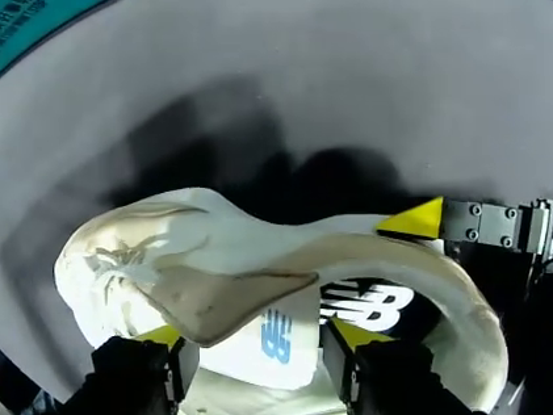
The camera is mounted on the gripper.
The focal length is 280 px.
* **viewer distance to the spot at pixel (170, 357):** 74 millimetres
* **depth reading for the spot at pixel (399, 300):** 131 millimetres
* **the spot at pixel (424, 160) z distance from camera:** 159 millimetres
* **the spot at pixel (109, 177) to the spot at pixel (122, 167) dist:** 18 millimetres
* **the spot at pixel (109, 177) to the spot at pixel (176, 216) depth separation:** 59 millimetres
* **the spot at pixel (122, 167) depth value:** 202 millimetres
